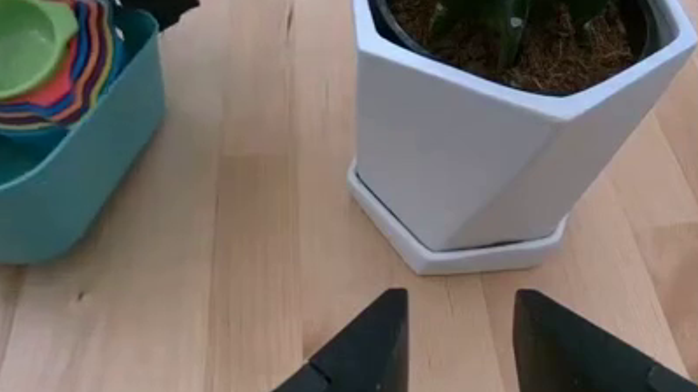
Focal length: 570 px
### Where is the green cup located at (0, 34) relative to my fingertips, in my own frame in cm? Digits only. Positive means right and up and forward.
(-20, 4, 17)

